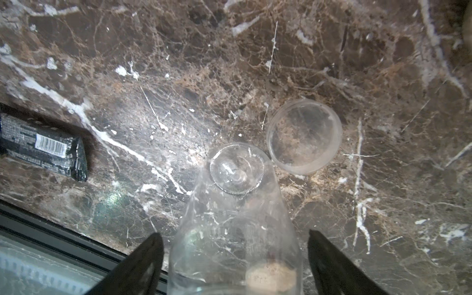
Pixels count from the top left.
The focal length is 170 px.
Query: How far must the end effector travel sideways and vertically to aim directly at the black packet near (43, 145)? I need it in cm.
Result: Left: 18.7 cm, up: 1.8 cm
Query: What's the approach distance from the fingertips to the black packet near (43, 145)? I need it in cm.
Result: Roughly 7.9 cm
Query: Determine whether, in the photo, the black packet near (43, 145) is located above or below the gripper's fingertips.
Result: Above
